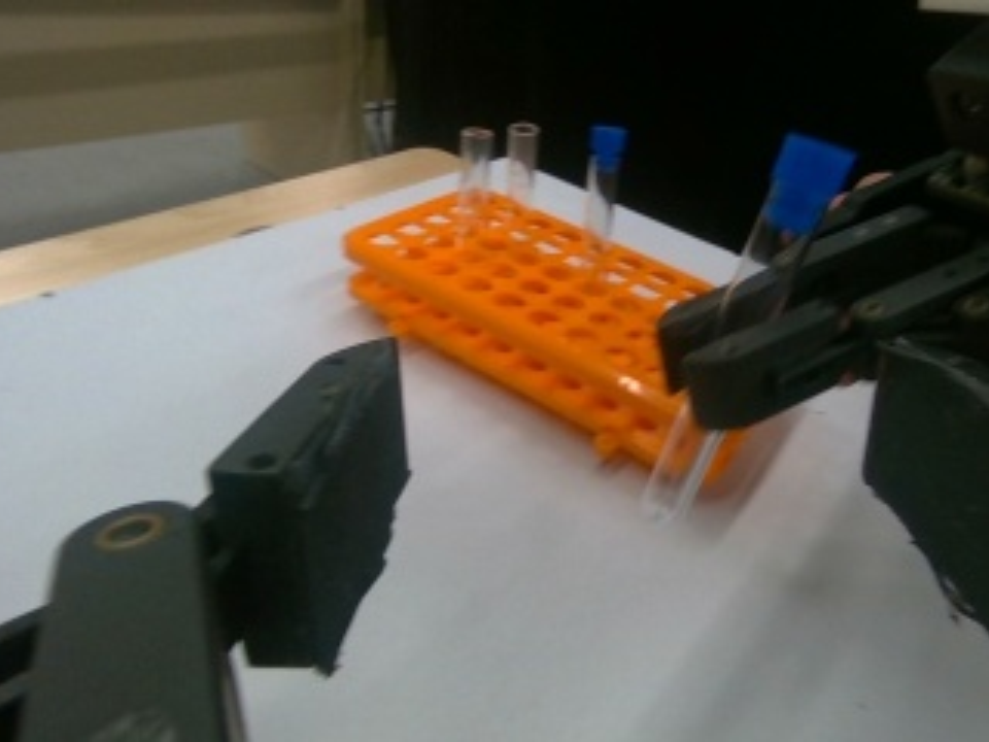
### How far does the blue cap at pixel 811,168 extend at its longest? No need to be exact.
2cm

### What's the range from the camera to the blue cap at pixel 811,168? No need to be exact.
15cm

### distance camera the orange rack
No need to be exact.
34cm

